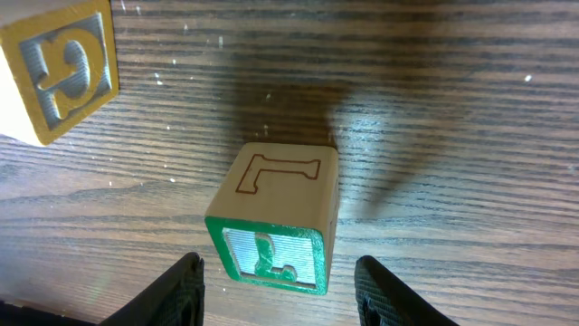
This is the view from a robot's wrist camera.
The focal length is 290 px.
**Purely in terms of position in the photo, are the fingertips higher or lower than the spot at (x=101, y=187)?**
Lower.

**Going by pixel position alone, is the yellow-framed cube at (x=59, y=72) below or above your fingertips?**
Above.

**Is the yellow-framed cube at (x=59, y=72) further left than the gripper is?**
Yes.

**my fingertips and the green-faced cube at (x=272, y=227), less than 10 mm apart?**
No.

